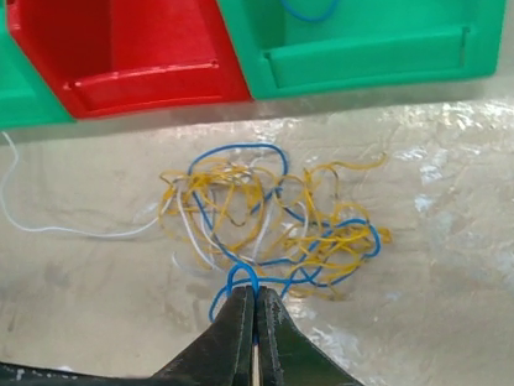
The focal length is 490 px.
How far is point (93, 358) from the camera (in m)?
0.348
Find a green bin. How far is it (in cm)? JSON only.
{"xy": [418, 16], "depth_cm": 25.7}
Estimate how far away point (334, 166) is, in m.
0.280
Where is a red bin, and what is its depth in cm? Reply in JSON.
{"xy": [116, 17], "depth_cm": 31.8}
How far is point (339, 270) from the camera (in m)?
0.283
